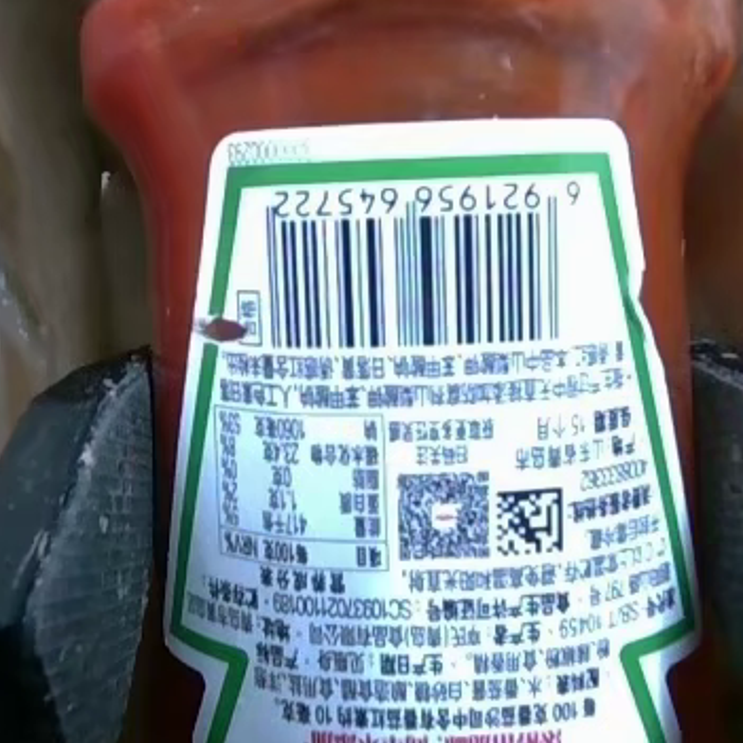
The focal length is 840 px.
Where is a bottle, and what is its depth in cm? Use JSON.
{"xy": [411, 47], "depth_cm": 7.0}
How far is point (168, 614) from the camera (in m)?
0.083
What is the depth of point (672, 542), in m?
0.078
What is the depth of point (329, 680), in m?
0.074
